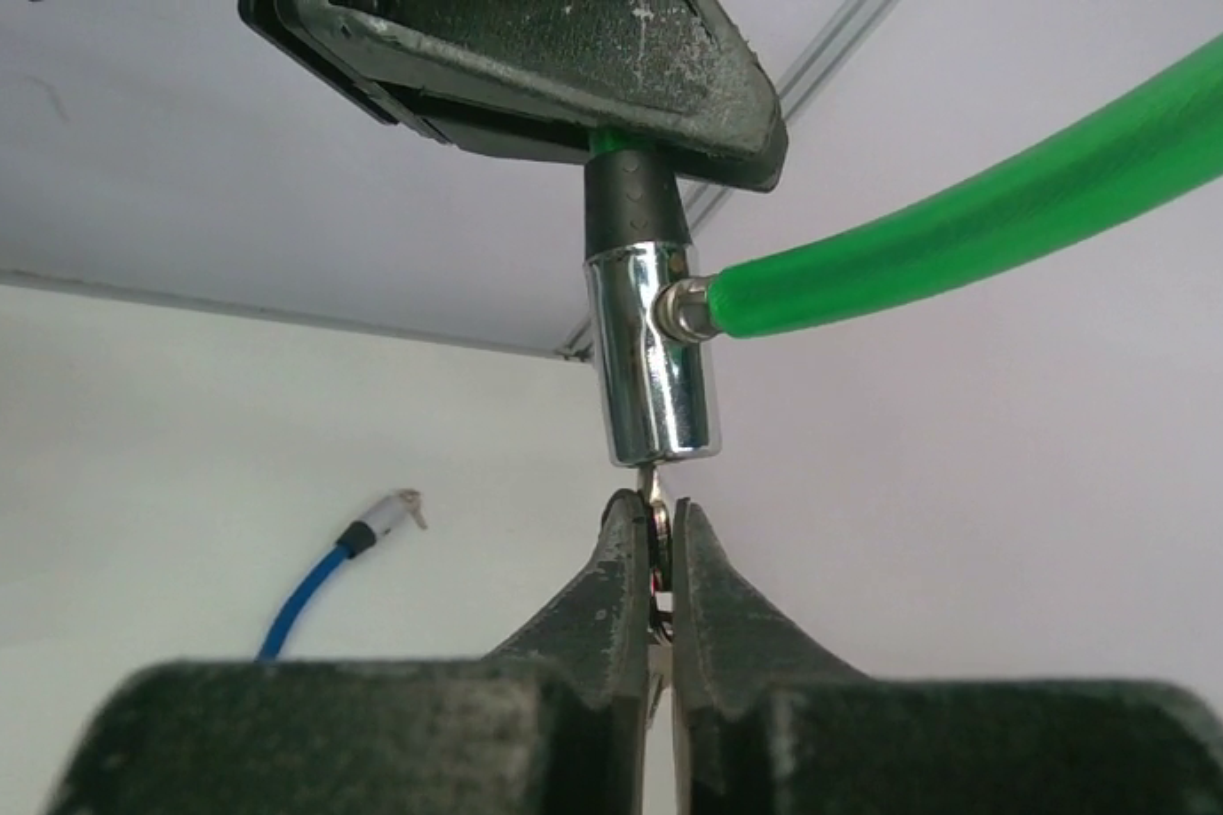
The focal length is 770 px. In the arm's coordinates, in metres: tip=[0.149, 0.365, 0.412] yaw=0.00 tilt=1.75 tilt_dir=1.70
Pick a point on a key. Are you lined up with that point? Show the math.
Key: at (655, 485)
Going straight down, the gripper lands at: (663, 513)
Error right in the image ~ -0.008 m
Error up in the image ~ -0.003 m
Image right, in the arm's axes = (cos(yaw), sin(yaw)) = (cos(0.00), sin(0.00)) = (1.000, 0.000)
Image up, in the arm's axes = (-sin(yaw), cos(yaw)) = (0.000, 1.000)
Move = error right * image right + error up * image up = -0.008 * (1.000, 0.000) + (-0.003) * (0.000, 1.000) = (-0.008, -0.003) m
New position = tip + move = (0.149, 0.365) + (-0.008, -0.003) = (0.141, 0.362) m
Length of the move = sqrt((-0.008)**2 + (-0.003)**2) = 0.009 m
Lined up (within 0.02 m)? 0.009 < 0.02, so yes
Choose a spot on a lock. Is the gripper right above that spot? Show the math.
Lock: at (655, 364)
Going straight down, the gripper lands at: (663, 513)
Error right in the image ~ -0.020 m
Error up in the image ~ 0.007 m
Image right, in the arm's axes = (cos(yaw), sin(yaw)) = (cos(0.00), sin(0.00)) = (1.000, 0.000)
Image up, in the arm's axes = (-sin(yaw), cos(yaw)) = (0.000, 1.000)
Move = error right * image right + error up * image up = -0.020 * (1.000, 0.000) + 0.007 * (0.000, 1.000) = (-0.020, 0.007) m
New position = tip + move = (0.149, 0.365) + (-0.020, 0.007) = (0.129, 0.372) m
Length of the move = sqrt((-0.020)**2 + 0.007**2) = 0.021 m
Lined up (within 0.02 m)? 0.021 >= 0.02, so no
